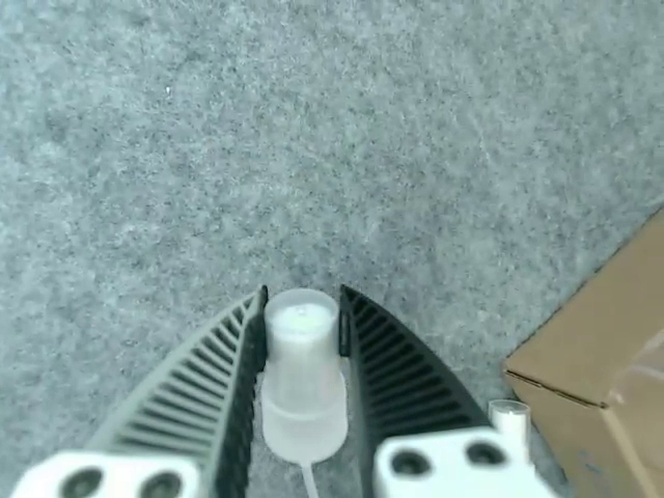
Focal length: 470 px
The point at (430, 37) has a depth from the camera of 23.5 centimeters.
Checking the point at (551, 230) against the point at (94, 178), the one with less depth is the point at (94, 178).
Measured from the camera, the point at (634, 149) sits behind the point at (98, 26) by 8.8 centimeters.
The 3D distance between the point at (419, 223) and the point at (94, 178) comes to 14.4 centimeters.
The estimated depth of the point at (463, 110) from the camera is 23.7 centimeters.
